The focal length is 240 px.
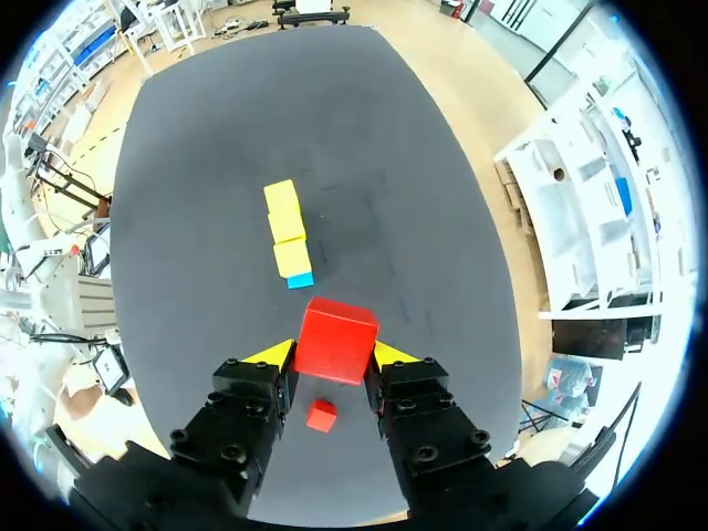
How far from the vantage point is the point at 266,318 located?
28.6 centimetres

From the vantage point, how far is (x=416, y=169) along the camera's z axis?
34.3 cm

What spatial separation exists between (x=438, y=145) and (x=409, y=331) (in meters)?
0.318

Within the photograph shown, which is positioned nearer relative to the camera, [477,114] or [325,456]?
[325,456]

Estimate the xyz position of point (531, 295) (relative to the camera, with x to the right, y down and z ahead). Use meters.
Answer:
(1.226, 0.242, 1.108)

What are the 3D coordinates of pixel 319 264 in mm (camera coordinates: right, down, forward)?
(-26, 9, 304)

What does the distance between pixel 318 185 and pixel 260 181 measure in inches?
3.34

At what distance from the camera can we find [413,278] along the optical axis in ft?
1.031

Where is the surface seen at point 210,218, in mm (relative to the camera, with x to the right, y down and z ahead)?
(-186, -57, 299)

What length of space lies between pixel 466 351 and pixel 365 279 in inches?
7.85

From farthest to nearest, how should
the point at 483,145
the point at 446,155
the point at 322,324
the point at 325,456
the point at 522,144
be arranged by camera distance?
the point at 483,145 > the point at 522,144 > the point at 446,155 > the point at 325,456 > the point at 322,324

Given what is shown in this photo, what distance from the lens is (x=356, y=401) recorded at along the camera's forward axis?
0.915 feet

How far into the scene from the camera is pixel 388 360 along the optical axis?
8.6 centimetres

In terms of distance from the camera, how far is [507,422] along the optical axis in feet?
0.942

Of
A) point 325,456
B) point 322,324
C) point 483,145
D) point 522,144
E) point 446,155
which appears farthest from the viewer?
point 483,145

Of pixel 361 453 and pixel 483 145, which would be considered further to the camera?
pixel 483 145

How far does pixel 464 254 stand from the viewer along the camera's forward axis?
328 mm

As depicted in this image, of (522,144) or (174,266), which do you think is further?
(522,144)

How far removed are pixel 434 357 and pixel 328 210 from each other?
0.855 ft

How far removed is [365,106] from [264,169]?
0.215m

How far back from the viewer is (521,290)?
1.106 meters

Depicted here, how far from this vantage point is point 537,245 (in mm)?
1167

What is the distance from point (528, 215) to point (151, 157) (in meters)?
1.795
